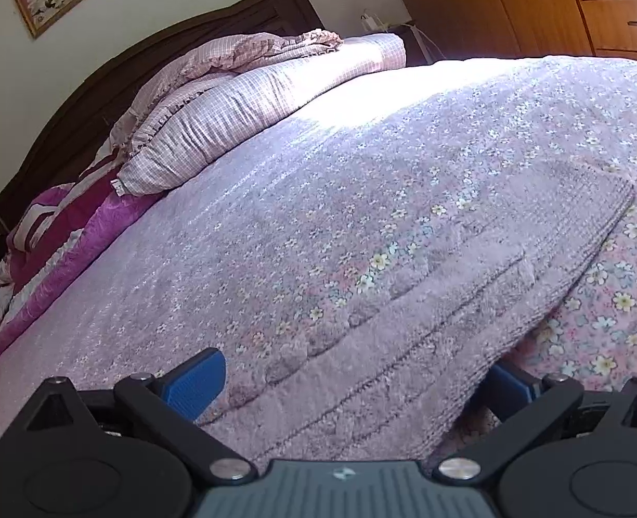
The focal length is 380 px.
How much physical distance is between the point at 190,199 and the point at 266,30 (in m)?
1.443

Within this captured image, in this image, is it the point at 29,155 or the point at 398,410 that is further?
the point at 29,155

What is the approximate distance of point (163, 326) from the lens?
315 mm

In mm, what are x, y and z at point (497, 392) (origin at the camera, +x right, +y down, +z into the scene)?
(52, 39, 101)

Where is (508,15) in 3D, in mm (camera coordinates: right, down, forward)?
(749, -992, 1205)

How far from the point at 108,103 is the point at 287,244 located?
1.882 meters

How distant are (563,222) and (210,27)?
2002mm

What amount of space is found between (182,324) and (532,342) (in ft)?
0.840

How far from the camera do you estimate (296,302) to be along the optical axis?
232 millimetres

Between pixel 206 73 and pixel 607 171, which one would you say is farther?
pixel 206 73

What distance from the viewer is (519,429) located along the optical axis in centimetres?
6.3

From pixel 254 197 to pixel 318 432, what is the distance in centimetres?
38.4

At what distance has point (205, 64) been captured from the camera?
108.2 cm

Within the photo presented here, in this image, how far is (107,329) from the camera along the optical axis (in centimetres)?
40.0

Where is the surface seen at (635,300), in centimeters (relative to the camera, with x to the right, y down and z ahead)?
(12.0, 1.6, 11.1)

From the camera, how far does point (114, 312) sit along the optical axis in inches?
17.19

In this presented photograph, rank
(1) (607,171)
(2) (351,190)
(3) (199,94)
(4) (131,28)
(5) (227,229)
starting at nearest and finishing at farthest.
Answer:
(1) (607,171), (2) (351,190), (5) (227,229), (3) (199,94), (4) (131,28)

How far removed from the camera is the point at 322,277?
23.9 centimetres

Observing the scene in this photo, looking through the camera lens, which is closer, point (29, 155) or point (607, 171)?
point (607, 171)

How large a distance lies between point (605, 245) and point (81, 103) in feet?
7.079

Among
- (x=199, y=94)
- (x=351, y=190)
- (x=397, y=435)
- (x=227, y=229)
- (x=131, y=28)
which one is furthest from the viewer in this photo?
(x=131, y=28)

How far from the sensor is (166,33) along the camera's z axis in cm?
160.9

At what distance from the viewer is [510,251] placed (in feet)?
0.538
